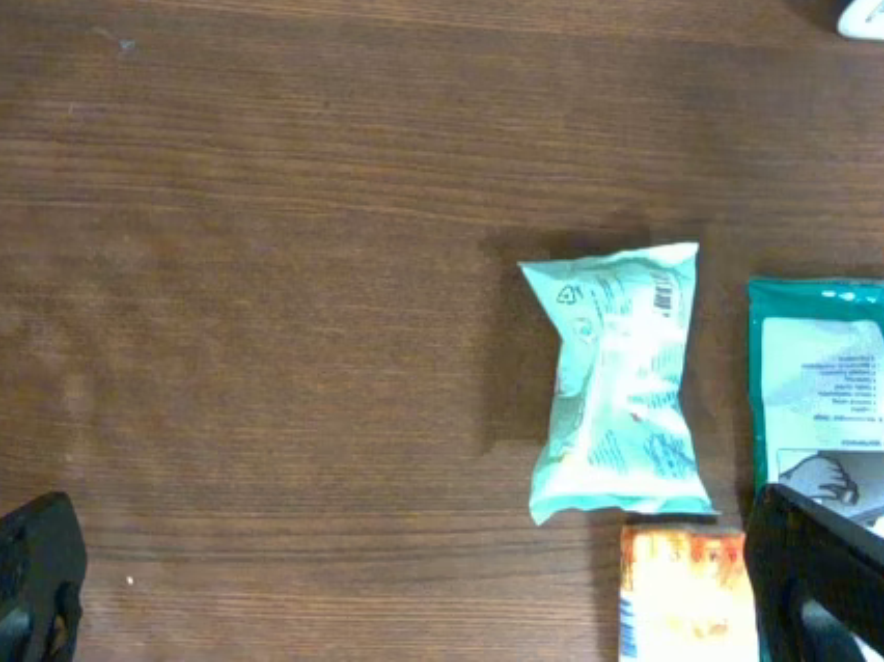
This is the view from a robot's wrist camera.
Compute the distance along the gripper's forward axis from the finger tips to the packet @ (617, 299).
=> Roughly 0.191 metres.
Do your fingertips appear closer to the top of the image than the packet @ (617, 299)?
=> No.
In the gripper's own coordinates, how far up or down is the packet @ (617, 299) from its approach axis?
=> Go 0.061 metres down.
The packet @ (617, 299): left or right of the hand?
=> My answer: right.
